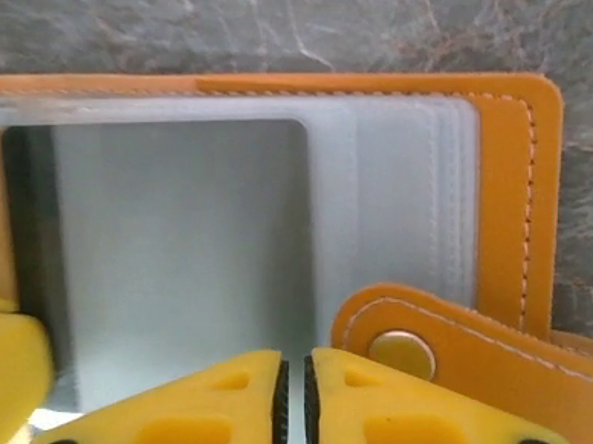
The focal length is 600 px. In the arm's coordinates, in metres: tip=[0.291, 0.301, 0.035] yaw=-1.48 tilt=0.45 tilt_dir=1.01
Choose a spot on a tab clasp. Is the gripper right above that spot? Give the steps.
Tab clasp: at (480, 347)
Spot straight below the gripper: (312, 353)
Offset right in the image: about 0.027 m
Offset up in the image: about 0.010 m
Image right, in the arm's axes = (cos(yaw), sin(yaw)) = (cos(-1.48), sin(-1.48)) = (0.091, -0.996)
Image up, in the arm's axes = (-sin(yaw), cos(yaw)) = (0.996, 0.091)
Move = offset right * image right + offset up * image up = 0.027 * (0.091, -0.996) + 0.010 * (0.996, 0.091) = (0.012, -0.026) m
Goal = tip + move = (0.291, 0.301) + (0.012, -0.026) = (0.303, 0.275) m
Distance to move = sqrt(0.012^2 + (-0.026)^2) = 0.029 m
Lined up (within 0.02 m)? 0.029 >= 0.02, so no
